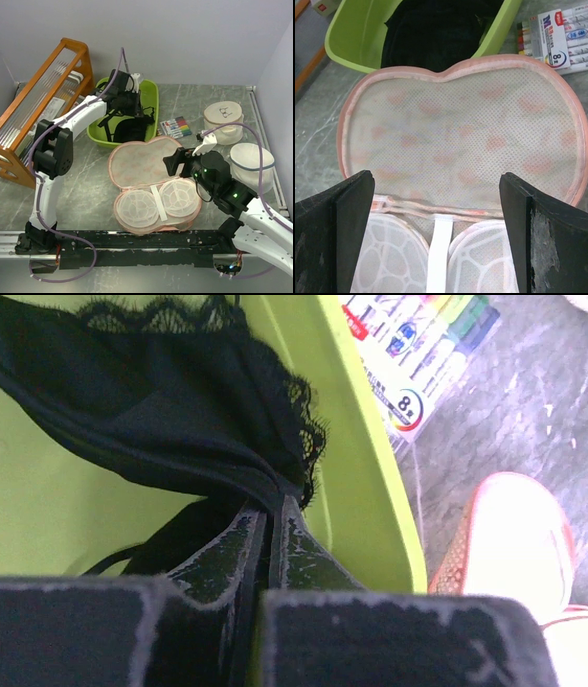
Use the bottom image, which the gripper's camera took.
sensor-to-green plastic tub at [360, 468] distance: 20 cm
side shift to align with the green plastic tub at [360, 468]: right 3 cm
